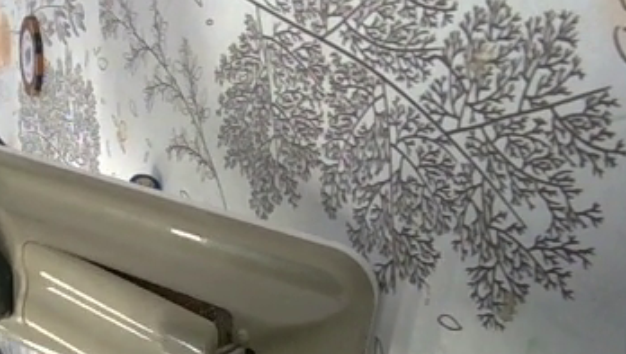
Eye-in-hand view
Operator: For the surface at (11, 11) and the surface at (132, 333), whose distance to the camera is larger?
Robot: the surface at (11, 11)
Operator: If you measured from the camera, how much farther would the surface at (324, 234) be than the surface at (580, 105)?
Robot: ~5.5 centimeters
Operator: Is the surface at (551, 270) less than 6.4 centimeters away from where the picture was taken?
Robot: no
Operator: Find the distance between the surface at (240, 211) and the camera.
Robot: ~20.8 centimeters
Operator: At what distance from the camera does the surface at (92, 268) appear?
Robot: ~16.4 centimeters
Operator: Can you estimate how far the surface at (92, 268) is from the surface at (551, 270)?
Robot: ~9.2 centimeters
